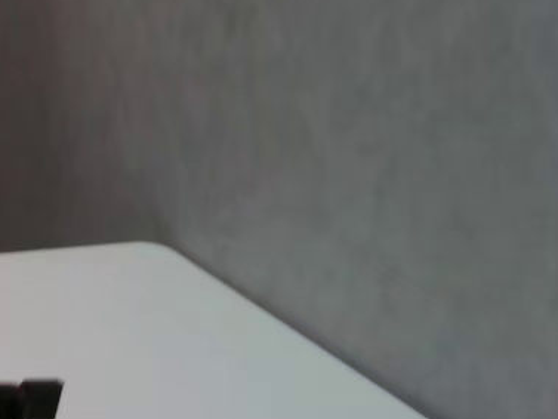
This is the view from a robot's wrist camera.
The point at (324,33) is at a depth of 79.8 centimetres.
Of the point at (54,184) and the point at (132,351), the one nearer the lens is the point at (132,351).
From the viewpoint of this photo, the point at (480,292) is 68.0 centimetres away.
The picture puts the point at (153,285) at a depth of 87.4 centimetres.
The point at (153,285) lies at a distance from the point at (324,33) of about 29.0 centimetres.
From the viewpoint of this photo, the point at (321,273) is 81.5 centimetres away.
Along the camera's viewing axis, the point at (289,316) is 85.2 centimetres out.
